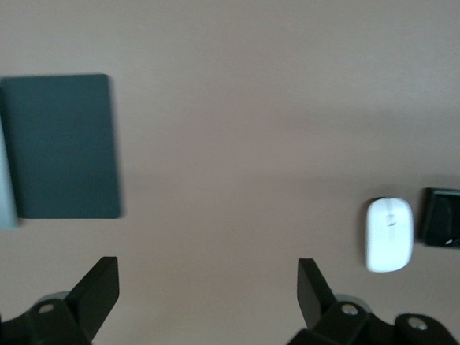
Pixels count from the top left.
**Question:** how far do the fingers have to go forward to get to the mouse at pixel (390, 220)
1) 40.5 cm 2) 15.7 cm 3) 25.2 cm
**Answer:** 3) 25.2 cm

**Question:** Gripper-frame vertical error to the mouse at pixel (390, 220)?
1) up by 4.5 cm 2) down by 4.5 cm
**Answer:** 2) down by 4.5 cm

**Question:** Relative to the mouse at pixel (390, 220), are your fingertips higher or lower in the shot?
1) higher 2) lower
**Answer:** 2) lower

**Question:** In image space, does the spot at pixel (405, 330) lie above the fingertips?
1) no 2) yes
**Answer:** 1) no

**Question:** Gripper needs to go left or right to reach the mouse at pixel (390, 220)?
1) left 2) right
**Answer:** 2) right

